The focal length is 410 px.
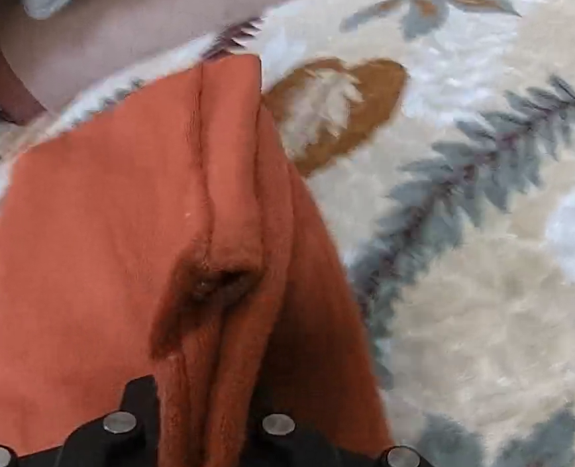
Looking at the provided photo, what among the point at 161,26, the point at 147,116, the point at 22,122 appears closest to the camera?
the point at 147,116

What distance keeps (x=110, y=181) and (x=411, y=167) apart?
0.586 feet

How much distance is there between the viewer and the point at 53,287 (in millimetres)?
199

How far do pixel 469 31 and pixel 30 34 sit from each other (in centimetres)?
51.1

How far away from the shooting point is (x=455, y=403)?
152 millimetres

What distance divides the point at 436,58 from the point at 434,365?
0.211m

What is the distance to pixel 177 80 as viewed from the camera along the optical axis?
0.826 feet

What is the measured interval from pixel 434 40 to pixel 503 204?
0.157 m

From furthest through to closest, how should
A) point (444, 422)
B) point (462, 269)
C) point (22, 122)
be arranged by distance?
point (22, 122) → point (462, 269) → point (444, 422)

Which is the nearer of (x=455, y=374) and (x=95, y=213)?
(x=455, y=374)

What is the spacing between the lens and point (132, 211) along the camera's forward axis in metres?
0.204

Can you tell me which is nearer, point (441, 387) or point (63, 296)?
point (441, 387)

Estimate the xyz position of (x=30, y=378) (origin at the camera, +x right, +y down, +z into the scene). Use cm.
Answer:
(-12.8, 7.6, 16.9)

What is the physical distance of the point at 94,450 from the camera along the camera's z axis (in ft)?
0.212

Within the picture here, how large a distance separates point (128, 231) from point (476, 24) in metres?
0.301

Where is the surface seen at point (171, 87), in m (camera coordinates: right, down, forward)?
(-0.073, -0.098, 0.250)

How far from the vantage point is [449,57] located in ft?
0.852

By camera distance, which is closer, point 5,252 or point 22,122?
point 5,252

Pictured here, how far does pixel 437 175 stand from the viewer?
0.216m

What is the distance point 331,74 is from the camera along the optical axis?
29.3cm

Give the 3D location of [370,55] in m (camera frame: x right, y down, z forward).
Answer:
(0.070, -0.135, 0.291)

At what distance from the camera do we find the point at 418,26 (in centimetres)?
29.5
